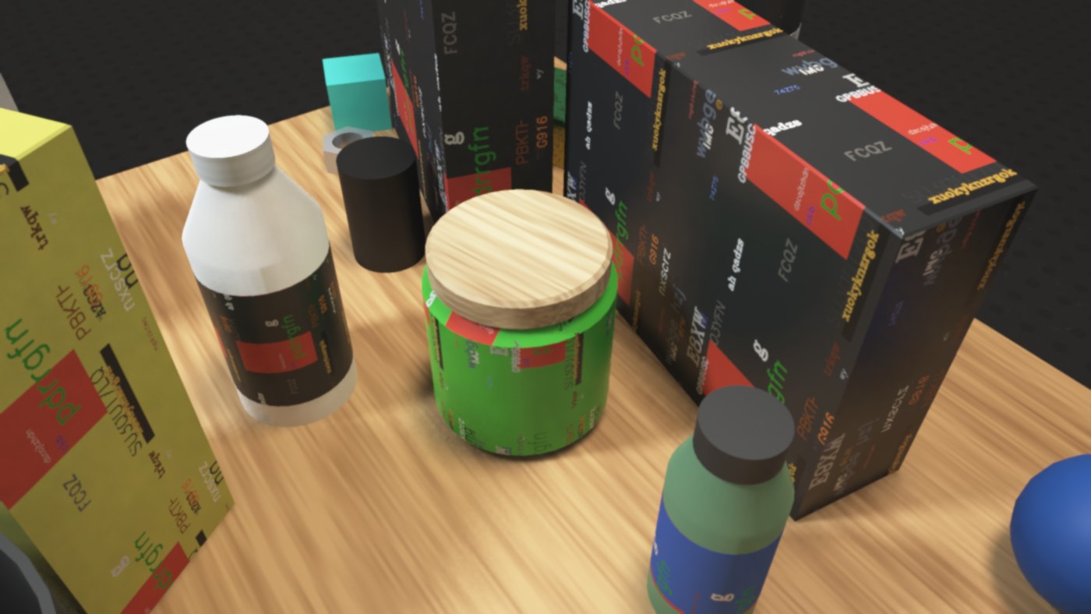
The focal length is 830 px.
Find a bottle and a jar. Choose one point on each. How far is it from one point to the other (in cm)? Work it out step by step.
Bottle: pixel (723, 506), depth ≈ 26.4 cm
Jar: pixel (520, 319), depth ≈ 31.9 cm
Offset in the image plane ≈ 8.8 cm
Depth offset = 31.9 - 26.4 = 5.5 cm
Total distance = √(offset in the image plane² + depth offset²) = √(8.8² + 5.5²) = 10.4 cm
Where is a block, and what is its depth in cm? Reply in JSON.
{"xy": [358, 93], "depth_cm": 56.2}
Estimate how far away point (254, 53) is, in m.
2.136
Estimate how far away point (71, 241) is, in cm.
24.2
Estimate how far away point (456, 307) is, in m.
0.326
